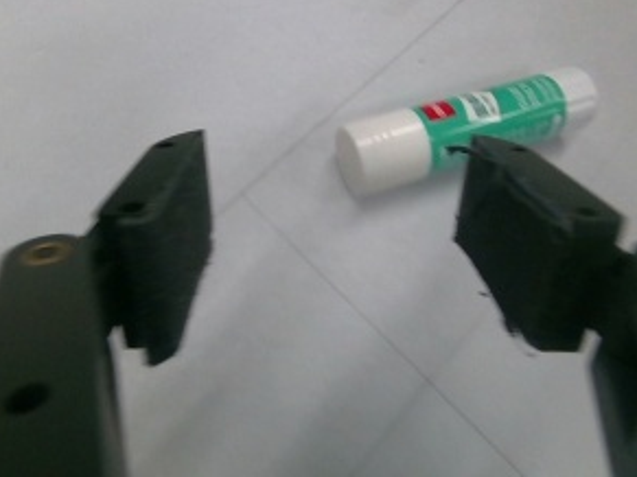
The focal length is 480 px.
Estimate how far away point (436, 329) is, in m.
0.166
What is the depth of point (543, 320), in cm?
8.3
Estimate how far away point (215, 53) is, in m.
0.187
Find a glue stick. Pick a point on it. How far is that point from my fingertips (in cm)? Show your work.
Where the fingertips would meet: at (325, 194), depth ≈ 10.8 cm
Glue stick: at (392, 145), depth ≈ 16.1 cm
Forward = object depth - fingertip depth = 16.1 - 10.8 = 5.3 cm
Right of the fingertips ≈ 2.5 cm
Down from the fingertips ≈ -1.9 cm
Straight-line distance = √(forward² + right² + down²) = √(5.3² + 2.5² + (-1.9)²) = 6.2 cm
